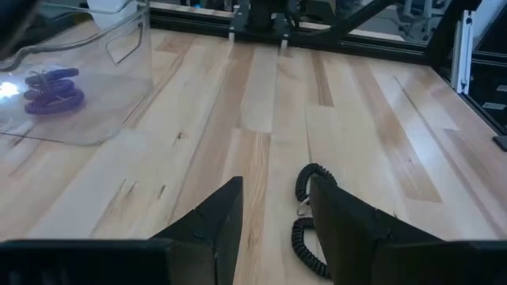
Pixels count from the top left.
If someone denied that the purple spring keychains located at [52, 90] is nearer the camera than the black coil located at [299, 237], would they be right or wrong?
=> right
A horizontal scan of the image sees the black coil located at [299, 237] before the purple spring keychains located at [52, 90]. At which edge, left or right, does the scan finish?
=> left
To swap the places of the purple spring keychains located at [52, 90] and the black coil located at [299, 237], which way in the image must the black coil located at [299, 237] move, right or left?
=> left
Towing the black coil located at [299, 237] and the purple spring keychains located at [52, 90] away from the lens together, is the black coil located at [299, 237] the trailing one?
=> yes
